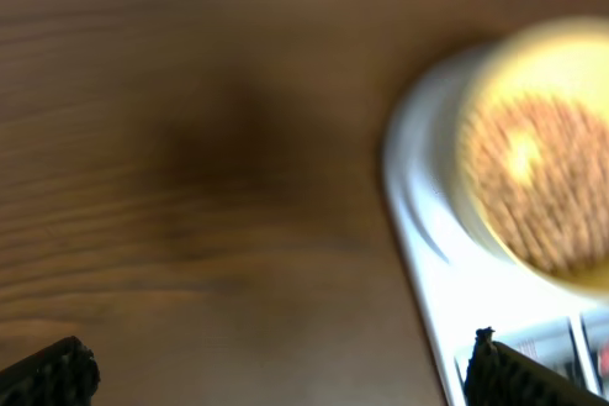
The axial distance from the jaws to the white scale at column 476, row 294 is 11.0 centimeters.
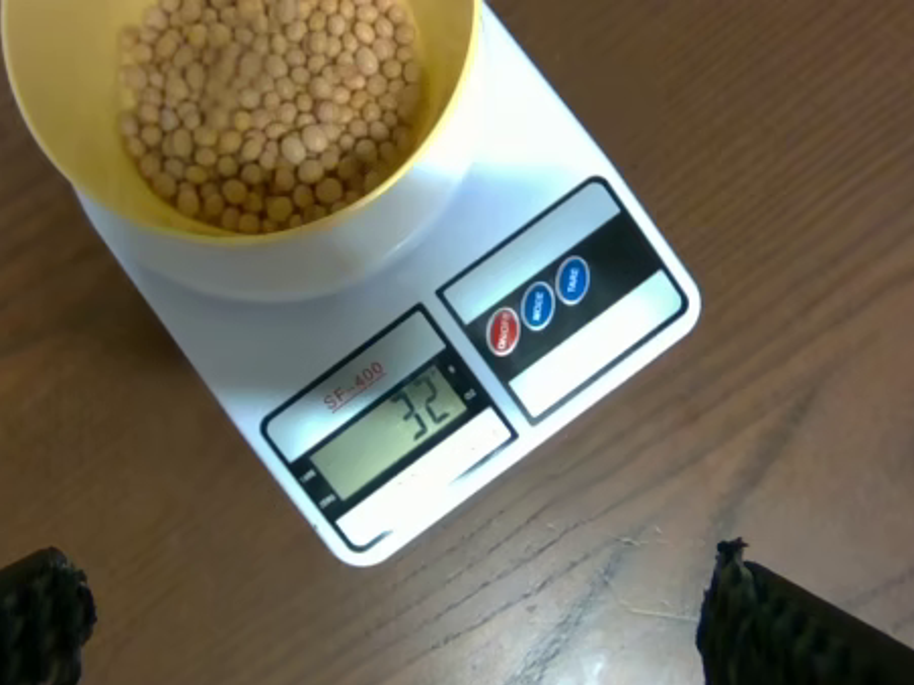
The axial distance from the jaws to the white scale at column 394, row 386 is 12.3 centimeters.
